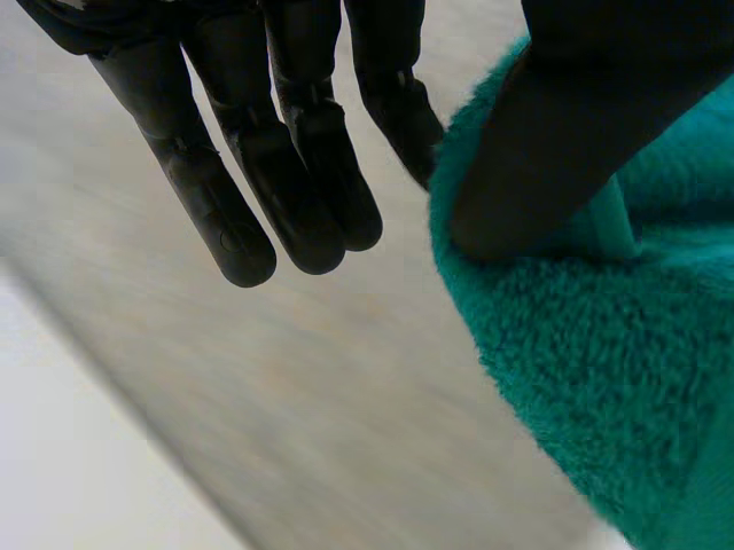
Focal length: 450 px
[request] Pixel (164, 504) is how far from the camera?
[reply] 561 millimetres
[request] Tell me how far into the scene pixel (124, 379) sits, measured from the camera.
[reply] 577 millimetres
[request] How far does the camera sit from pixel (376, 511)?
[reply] 531 millimetres
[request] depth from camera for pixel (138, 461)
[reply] 563 millimetres
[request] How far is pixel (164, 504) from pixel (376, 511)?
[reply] 268 millimetres
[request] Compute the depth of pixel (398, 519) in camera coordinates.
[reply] 529 millimetres
